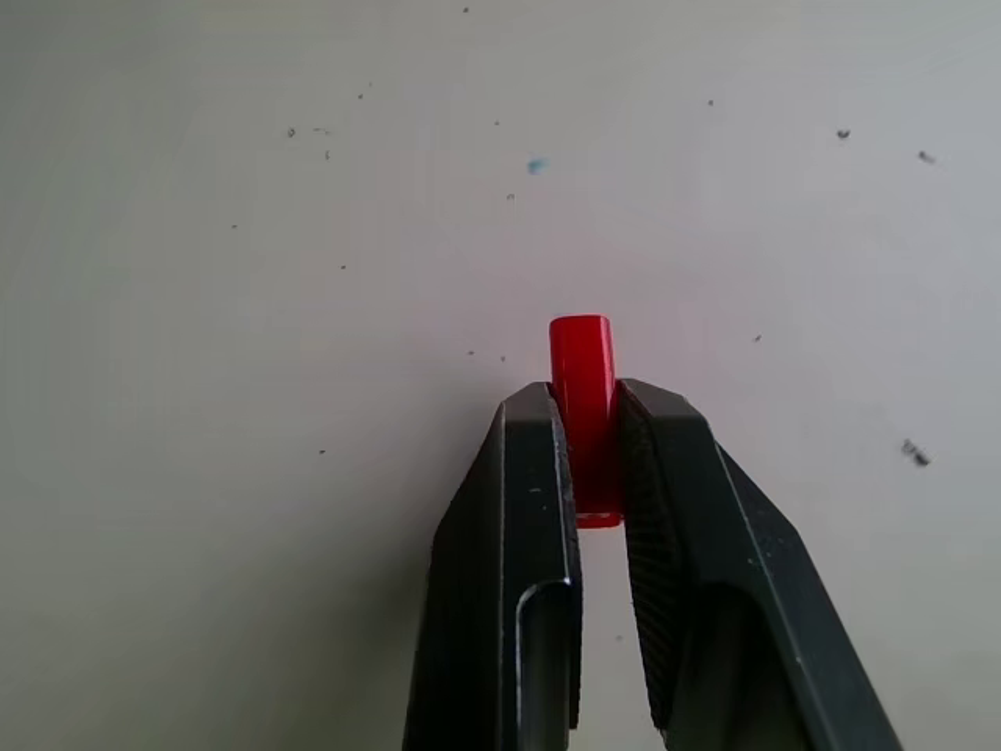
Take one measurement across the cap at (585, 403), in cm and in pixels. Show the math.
True span ≈ 3.2 cm
Endpoints: (578, 315), (596, 527)
Apparent span = √((596 - 578)² + (527 - 315)²) = 213 px
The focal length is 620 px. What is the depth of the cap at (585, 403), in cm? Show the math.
Depth = focal length × true span / apparent span = 620 × 3.2 / 213 = 9.3 cm
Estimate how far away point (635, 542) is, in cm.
7.8
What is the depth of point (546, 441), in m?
0.074
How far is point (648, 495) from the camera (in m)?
0.072
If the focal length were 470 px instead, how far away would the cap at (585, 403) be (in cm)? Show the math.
Depth = focal length × true span / apparent span = 470 × 3.2 / 213 = 7.1 cm
